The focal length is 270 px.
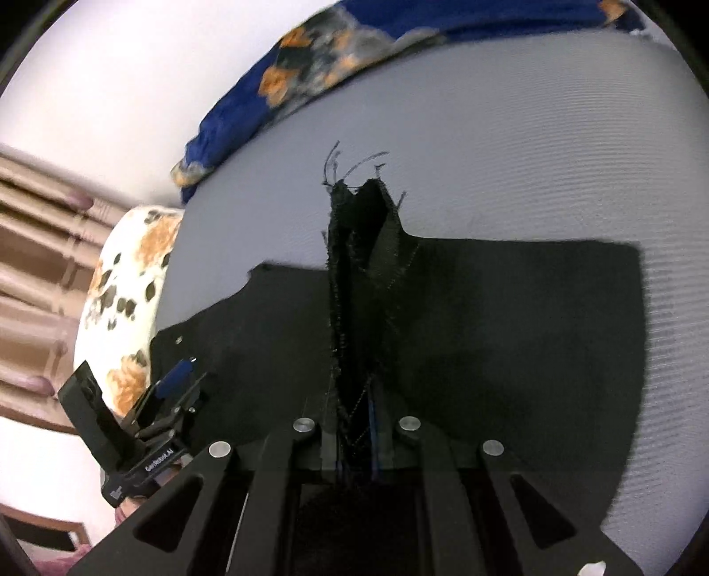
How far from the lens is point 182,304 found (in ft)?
1.437

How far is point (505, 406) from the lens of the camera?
12.9cm

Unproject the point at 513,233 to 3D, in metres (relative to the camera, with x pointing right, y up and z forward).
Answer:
(0.108, 0.045, 0.156)

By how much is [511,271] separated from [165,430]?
279 mm

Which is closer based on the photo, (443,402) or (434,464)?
(434,464)

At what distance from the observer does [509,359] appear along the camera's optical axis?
0.445 feet

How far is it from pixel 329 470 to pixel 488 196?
0.633 feet

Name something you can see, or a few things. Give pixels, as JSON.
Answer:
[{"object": "pants", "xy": [359, 266]}]

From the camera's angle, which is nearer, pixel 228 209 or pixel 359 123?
pixel 359 123

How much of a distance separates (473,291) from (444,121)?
17.2 centimetres

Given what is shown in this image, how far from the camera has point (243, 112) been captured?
1.203 ft

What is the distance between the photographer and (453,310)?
161 millimetres

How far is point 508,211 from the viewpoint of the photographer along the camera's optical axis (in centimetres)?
16.0

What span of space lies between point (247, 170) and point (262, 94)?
140 millimetres

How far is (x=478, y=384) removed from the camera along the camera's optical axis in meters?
0.140

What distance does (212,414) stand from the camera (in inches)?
10.54

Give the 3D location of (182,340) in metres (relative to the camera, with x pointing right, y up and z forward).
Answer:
(-0.245, -0.057, 0.339)

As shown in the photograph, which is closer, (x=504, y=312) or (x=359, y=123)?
(x=504, y=312)
